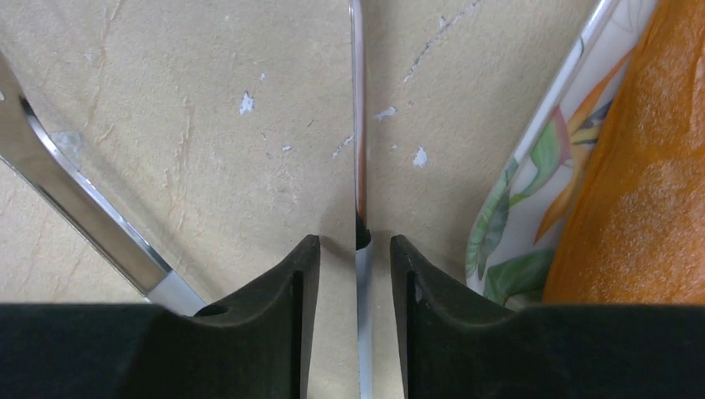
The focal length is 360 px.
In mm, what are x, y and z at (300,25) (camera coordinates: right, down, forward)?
(-21, -64, 128)

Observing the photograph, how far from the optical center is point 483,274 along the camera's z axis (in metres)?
0.14

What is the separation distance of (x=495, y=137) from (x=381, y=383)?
131 millimetres

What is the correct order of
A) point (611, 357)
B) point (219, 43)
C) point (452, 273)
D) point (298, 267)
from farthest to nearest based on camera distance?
1. point (452, 273)
2. point (219, 43)
3. point (298, 267)
4. point (611, 357)

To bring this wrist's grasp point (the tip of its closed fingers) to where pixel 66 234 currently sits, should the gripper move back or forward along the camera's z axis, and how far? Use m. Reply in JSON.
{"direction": "forward", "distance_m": 0.019}

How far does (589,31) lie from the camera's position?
113mm

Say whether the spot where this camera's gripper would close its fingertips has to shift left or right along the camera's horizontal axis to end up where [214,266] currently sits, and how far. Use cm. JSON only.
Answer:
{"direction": "left", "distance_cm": 6.6}

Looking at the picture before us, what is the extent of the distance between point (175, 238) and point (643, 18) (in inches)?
7.73

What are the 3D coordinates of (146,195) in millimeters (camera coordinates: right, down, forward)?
(-94, -4, 157)

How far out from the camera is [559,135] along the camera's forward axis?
5.04 inches

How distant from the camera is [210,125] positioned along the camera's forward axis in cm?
14.4

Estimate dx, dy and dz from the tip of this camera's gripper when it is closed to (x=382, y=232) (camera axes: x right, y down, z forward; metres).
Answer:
(0.011, -0.004, 0.002)

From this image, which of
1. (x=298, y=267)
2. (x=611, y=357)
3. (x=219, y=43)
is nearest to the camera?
(x=611, y=357)

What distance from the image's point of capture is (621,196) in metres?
0.10

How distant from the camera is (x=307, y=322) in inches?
4.47

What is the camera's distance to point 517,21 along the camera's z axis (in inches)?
4.74

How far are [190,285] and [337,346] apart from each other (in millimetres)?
77

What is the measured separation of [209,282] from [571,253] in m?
0.15

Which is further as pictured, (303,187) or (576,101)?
(303,187)

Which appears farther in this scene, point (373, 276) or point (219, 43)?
point (373, 276)

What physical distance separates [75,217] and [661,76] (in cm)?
22.2

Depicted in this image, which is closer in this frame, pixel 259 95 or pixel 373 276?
pixel 259 95

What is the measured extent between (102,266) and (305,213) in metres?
0.11

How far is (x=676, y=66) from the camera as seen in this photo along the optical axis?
92 millimetres

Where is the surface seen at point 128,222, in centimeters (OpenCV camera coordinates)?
(-10.6, 0.8, 16.3)

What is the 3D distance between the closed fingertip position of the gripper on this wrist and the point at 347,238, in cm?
0.6

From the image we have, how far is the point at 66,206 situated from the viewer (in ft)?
0.52
